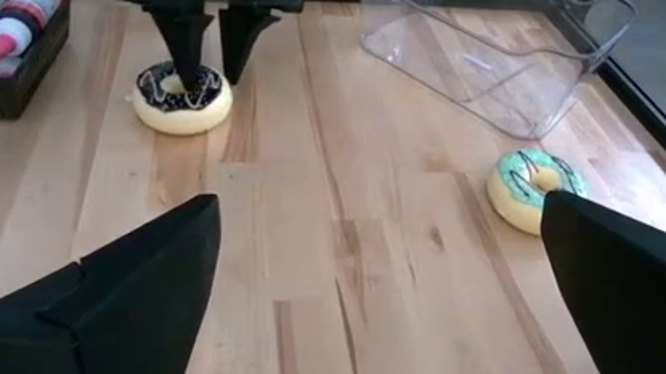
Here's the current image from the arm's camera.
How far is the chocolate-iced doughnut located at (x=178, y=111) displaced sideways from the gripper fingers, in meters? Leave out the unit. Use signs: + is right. -0.149
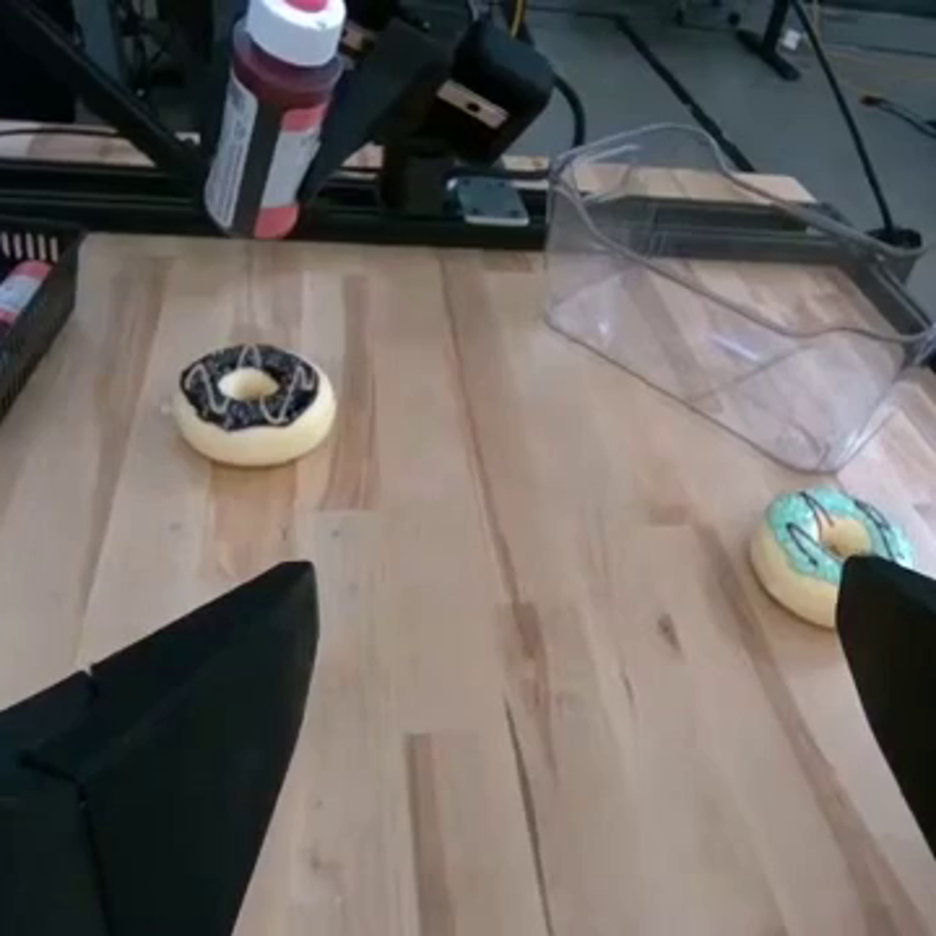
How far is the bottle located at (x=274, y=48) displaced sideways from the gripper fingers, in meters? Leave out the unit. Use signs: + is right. -0.087
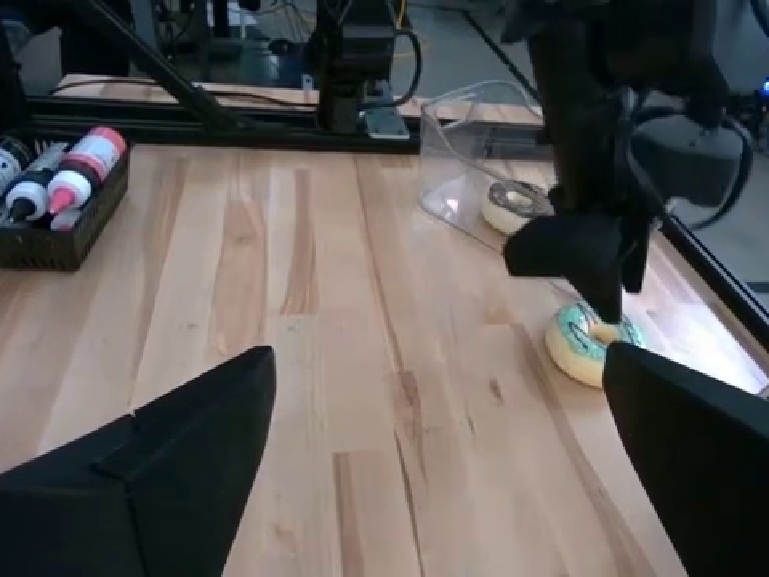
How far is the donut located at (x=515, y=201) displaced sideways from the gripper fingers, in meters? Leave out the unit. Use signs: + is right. 0.099
